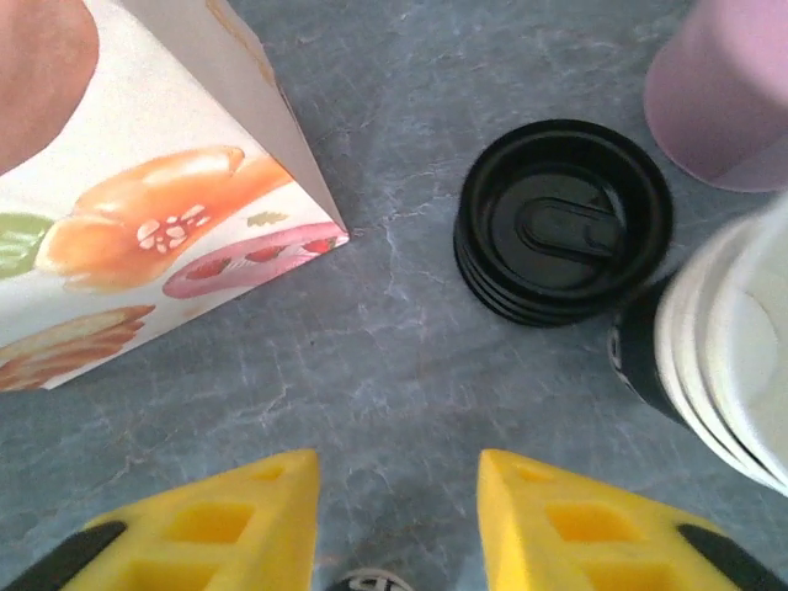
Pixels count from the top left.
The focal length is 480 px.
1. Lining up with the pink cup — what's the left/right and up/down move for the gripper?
136 millimeters to the right, then 64 millimeters up.
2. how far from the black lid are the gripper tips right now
166 millimeters.
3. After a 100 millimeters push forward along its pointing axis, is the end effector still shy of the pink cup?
Yes.
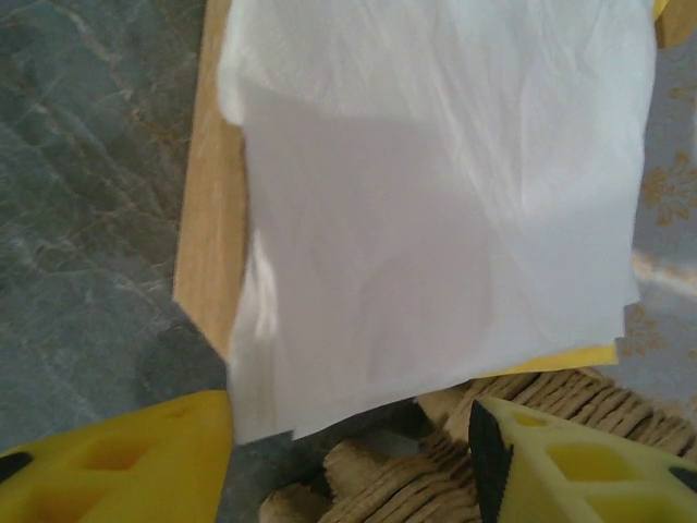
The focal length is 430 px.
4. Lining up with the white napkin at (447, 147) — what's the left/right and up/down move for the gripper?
32 millimeters to the right, then 44 millimeters up.
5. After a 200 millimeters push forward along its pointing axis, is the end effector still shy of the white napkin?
No.
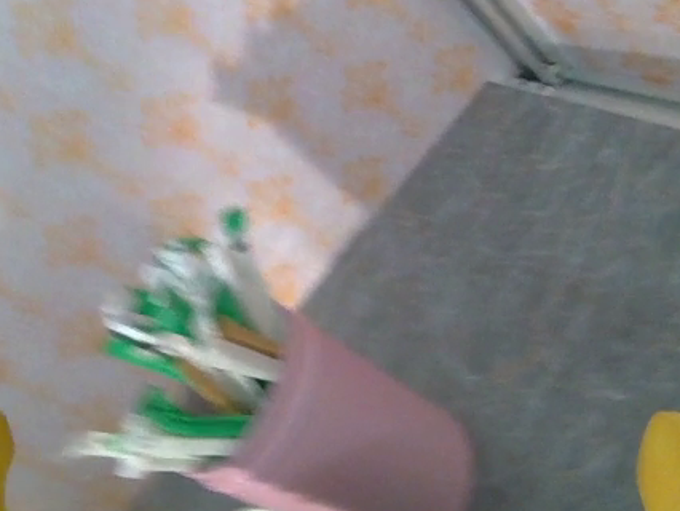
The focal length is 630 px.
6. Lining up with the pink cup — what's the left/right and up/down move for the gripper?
10 millimeters to the right, then 189 millimeters down.
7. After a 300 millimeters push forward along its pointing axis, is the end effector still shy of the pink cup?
No.
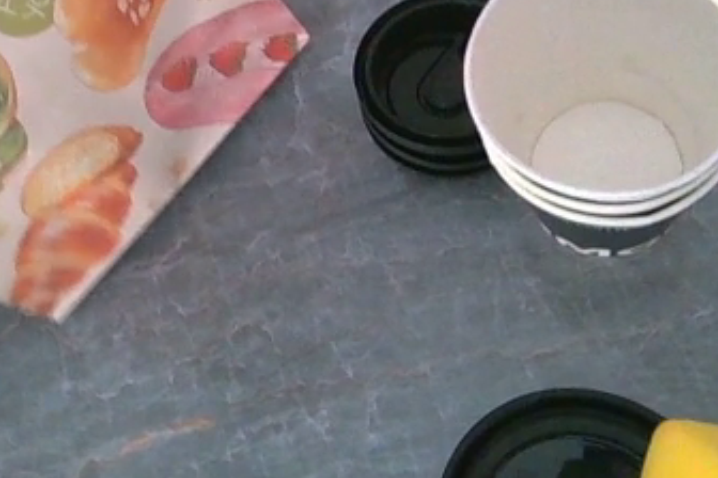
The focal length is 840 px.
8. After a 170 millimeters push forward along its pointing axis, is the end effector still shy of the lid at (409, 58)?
Yes.
